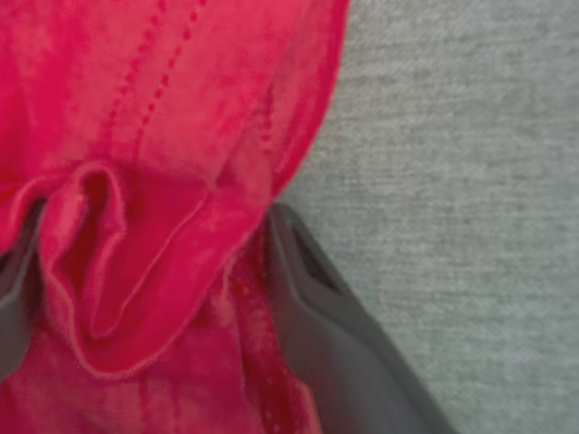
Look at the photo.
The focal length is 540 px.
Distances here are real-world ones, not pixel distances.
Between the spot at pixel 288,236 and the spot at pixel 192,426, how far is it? 0.041 m
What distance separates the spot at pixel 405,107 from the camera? 0.095 m
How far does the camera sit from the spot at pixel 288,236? 0.094 m
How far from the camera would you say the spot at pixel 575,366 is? 0.105 m
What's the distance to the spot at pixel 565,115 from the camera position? 0.096 m
